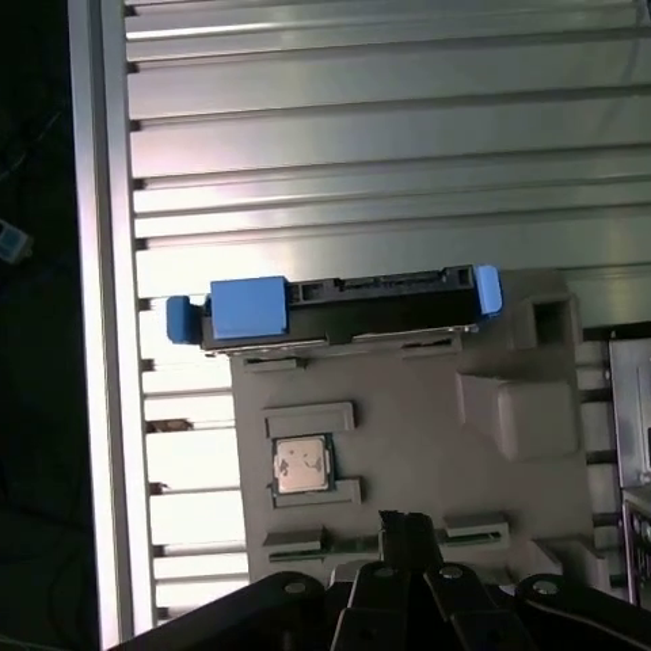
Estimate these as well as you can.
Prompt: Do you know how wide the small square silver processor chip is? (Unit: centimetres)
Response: 3.3

